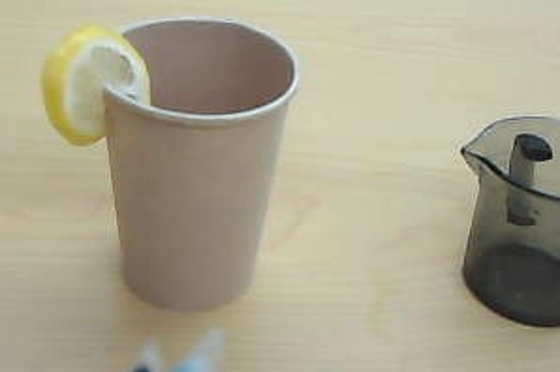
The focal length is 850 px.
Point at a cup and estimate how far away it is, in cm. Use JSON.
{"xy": [194, 153], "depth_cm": 27.8}
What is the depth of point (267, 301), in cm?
33.0
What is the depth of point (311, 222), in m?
0.375
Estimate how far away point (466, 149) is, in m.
0.325
